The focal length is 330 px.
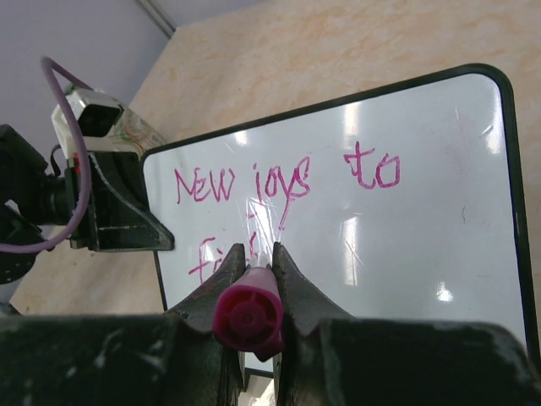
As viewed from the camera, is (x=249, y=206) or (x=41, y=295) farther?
(x=41, y=295)

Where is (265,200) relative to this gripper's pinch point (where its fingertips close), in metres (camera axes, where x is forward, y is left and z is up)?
(0.109, 0.000, 0.024)

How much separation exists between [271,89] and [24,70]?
491 mm

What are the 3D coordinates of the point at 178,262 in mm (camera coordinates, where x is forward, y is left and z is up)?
(318, 88, -54)

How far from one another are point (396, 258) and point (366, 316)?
0.158 feet

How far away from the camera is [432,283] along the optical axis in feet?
0.683

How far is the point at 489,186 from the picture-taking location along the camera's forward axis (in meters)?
0.187

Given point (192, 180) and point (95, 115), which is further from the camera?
point (95, 115)

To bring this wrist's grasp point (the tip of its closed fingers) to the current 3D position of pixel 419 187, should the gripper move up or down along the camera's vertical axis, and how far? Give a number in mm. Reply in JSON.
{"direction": "up", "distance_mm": 32}

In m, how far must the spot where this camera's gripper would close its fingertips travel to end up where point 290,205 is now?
0.103

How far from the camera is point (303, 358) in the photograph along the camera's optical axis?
1.92 inches

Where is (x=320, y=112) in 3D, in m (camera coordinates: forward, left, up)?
(0.227, -0.035, 0.064)

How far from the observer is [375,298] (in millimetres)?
226

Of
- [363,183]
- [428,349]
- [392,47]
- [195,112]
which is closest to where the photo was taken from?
[428,349]

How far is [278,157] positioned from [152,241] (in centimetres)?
15.6

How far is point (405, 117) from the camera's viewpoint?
0.202 metres

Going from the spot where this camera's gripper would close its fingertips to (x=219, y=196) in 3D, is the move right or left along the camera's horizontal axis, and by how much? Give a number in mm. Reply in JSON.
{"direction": "left", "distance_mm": 39}

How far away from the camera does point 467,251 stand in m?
0.197

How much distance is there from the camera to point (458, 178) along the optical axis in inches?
7.61

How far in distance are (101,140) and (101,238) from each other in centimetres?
10.7

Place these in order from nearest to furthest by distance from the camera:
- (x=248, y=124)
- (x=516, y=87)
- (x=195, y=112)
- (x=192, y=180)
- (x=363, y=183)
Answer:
(x=363, y=183) → (x=248, y=124) → (x=192, y=180) → (x=516, y=87) → (x=195, y=112)

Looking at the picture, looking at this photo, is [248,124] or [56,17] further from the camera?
[56,17]

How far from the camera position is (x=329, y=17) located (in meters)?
0.519

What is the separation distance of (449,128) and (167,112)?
0.557 meters

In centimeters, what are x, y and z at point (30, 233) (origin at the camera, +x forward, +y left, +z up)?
(34.5, 25.2, -3.0)

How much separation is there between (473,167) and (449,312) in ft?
0.299

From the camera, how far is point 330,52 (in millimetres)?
476
